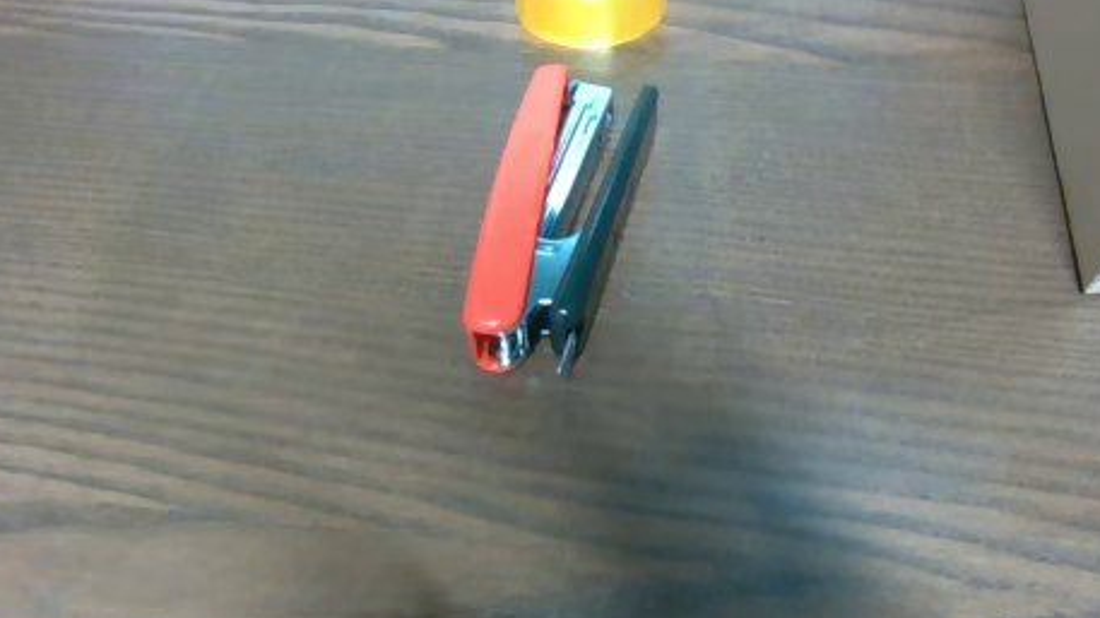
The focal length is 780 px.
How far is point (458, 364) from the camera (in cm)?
21.2
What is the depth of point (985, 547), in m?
0.181
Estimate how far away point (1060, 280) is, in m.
0.215
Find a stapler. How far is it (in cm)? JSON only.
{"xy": [545, 256], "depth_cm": 20.5}
